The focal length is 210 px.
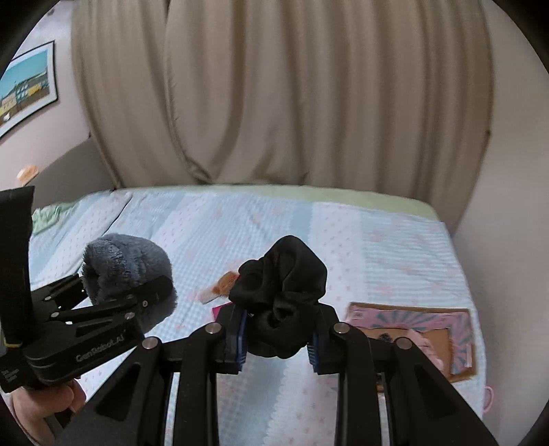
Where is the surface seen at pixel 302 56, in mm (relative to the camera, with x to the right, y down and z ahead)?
(98, -648, 555)

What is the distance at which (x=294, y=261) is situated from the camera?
104 millimetres

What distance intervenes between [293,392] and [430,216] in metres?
0.769

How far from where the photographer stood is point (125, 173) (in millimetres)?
1050

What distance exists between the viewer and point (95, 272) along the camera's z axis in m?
0.105

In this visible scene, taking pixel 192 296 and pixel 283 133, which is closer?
pixel 192 296

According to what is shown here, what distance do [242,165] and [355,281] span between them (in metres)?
0.658

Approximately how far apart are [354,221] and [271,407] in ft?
1.932

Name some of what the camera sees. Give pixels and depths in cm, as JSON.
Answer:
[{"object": "black fabric scrunchie", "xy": [280, 302], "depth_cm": 9.3}, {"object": "pink-lined cardboard box", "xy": [446, 323], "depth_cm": 33.5}]

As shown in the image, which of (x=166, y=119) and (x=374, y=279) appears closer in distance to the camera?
(x=374, y=279)

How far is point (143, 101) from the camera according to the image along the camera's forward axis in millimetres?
711

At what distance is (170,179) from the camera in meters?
1.002

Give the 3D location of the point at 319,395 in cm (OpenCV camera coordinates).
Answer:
(8.7, 31.3, 31.8)

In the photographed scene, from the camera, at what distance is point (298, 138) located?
79.3 cm

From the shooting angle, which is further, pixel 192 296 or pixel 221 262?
pixel 221 262

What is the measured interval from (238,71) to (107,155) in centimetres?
100.9

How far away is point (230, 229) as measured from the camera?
70.0 centimetres

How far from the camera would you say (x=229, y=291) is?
0.498 m
